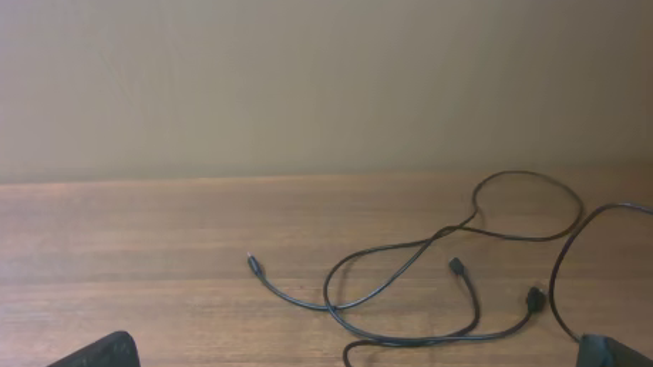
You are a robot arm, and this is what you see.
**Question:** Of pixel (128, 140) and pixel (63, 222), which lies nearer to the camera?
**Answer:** Pixel (63, 222).

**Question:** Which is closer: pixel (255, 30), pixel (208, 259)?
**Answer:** Pixel (208, 259).

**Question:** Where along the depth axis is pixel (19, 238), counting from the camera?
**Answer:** 53.3 cm.

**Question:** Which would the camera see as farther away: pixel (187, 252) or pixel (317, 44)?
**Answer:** Pixel (317, 44).

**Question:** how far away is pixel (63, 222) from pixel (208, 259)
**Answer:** 21.3 cm.

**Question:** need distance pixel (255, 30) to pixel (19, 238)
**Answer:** 35.8 cm.

